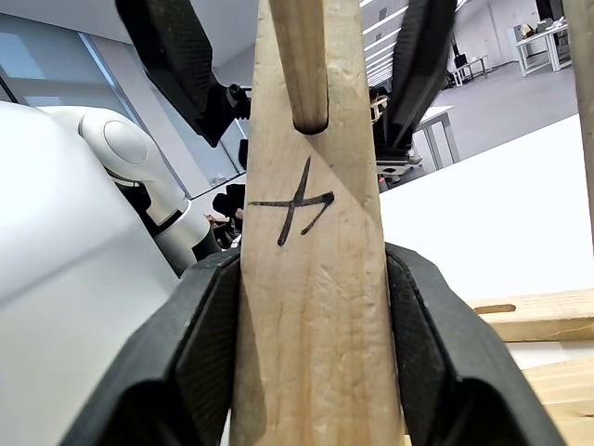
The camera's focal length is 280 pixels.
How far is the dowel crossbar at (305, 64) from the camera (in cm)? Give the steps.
True span: about 1.1 cm
Opposite edges: (282, 69), (325, 60)
Span in pixels = sqrt((325 - 282)^2 + (69 - 60)^2) = 44 px
Depth = focal length * true span / span in pixels = 280 * 1.1 / 44 = 7.0 cm
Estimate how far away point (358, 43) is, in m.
0.105
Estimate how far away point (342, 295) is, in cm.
7.8
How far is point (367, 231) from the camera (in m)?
0.082
